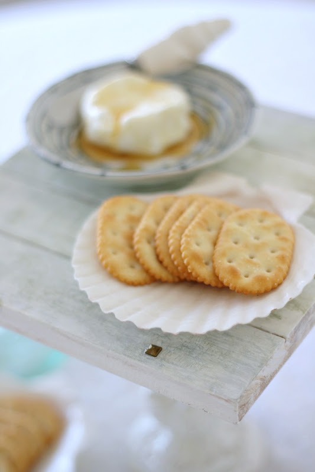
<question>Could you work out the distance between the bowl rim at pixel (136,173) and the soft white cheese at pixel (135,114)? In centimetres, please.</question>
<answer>Estimated: 7.8 cm.</answer>
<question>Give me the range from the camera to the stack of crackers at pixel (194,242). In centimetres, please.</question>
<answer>54.2 cm from the camera.</answer>
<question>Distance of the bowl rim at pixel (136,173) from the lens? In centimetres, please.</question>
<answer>It's about 61.7 cm away.</answer>
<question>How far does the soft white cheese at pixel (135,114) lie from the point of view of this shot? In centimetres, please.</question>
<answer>Approximately 67.7 cm.</answer>
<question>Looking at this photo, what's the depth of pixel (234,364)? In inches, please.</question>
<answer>Approximately 20.3 in.</answer>
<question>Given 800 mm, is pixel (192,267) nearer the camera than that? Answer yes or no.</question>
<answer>Yes</answer>
